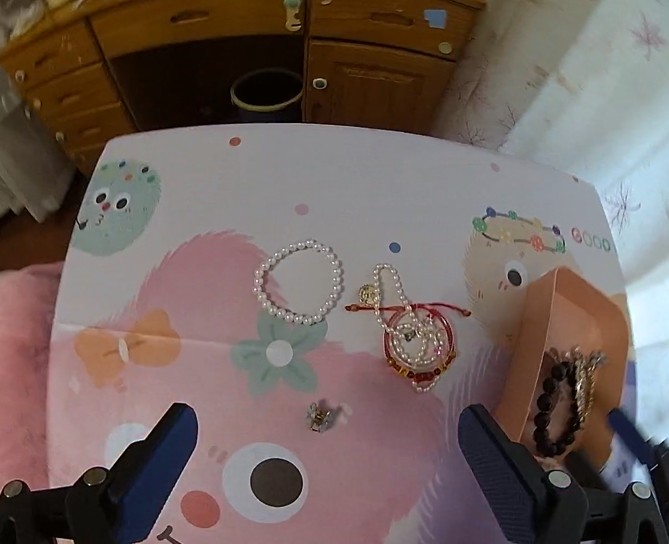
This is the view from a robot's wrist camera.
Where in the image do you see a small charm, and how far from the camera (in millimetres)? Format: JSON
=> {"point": [321, 417], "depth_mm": 241}
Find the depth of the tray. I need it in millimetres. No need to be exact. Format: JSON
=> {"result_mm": 237}
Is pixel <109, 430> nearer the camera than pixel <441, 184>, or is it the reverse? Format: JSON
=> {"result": "pixel <109, 430>"}
